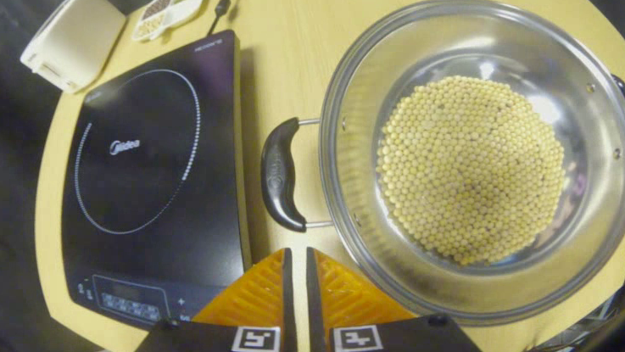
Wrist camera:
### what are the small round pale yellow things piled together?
dried beans, likely soybeans

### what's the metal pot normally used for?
It's used for cooking food on a stove or cooktop.

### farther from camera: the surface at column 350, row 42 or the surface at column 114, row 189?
The surface at column 350, row 42.

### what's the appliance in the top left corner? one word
toaster

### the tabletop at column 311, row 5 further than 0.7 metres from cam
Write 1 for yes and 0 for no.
0

